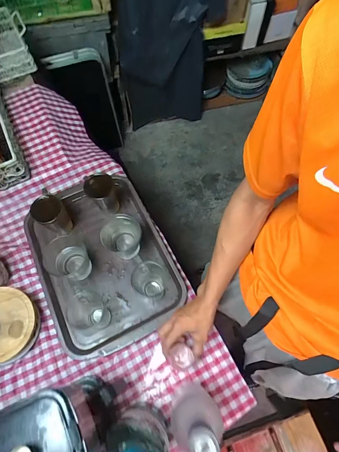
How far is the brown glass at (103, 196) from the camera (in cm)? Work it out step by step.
Edge pixels: (104, 173), (104, 211)
Actual size ~ 9.6 cm
Size in pixels = 211 - 173 = 38 px
Focal length ~ 280 px
Depth = focal length * actual size / size in pixels = 280 * 9.6 / 38 = 70.7 cm
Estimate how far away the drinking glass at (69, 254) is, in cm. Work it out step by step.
Edge pixels: (42, 260), (91, 260)
Actual size ~ 11.5 cm
Size in pixels = 91 - 42 = 49 px
Depth = focal length * actual size / size in pixels = 280 * 11.5 / 49 = 65.7 cm
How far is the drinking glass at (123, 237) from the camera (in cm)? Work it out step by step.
Edge pixels: (123, 213), (123, 259)
Actual size ~ 11.1 cm
Size in pixels = 259 - 213 = 46 px
Depth = focal length * actual size / size in pixels = 280 * 11.1 / 46 = 67.6 cm
